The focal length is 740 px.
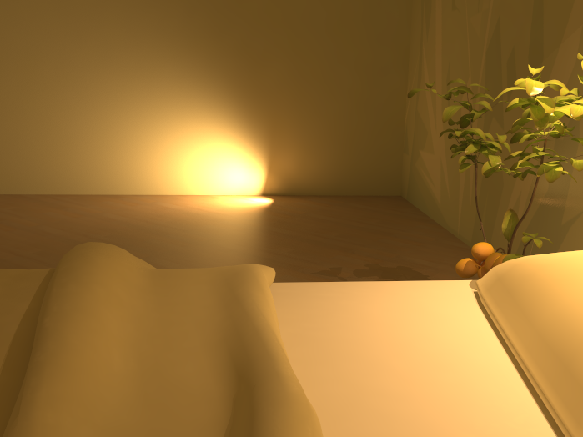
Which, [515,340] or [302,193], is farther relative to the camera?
[302,193]

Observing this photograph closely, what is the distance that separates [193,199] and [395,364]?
318 centimetres

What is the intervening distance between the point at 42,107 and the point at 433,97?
7.34ft

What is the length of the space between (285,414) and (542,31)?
2.37 meters

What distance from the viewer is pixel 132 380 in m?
1.13

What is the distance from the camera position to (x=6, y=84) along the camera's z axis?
421 centimetres

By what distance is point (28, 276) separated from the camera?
62.6 inches

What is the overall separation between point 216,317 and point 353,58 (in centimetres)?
331

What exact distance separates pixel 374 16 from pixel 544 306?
3353 millimetres

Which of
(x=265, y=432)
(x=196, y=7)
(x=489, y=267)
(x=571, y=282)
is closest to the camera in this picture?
(x=265, y=432)

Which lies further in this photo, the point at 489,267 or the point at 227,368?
the point at 489,267

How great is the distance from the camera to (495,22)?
3.23 meters

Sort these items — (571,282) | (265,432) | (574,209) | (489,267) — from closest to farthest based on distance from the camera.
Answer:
1. (265,432)
2. (571,282)
3. (489,267)
4. (574,209)

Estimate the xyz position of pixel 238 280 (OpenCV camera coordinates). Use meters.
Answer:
(-0.11, 0.13, 1.53)

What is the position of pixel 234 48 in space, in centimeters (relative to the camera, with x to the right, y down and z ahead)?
(-34, -100, 434)

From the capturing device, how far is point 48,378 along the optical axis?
99cm

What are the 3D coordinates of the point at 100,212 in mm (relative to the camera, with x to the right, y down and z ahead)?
(-1033, -34, 3997)

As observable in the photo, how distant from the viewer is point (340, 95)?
4.49 metres

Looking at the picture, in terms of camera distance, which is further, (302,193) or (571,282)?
(302,193)

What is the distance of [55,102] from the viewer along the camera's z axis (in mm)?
4274

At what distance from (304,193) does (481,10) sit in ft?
5.47

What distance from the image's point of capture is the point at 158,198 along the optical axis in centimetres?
437

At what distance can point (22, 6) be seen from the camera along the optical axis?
13.5ft
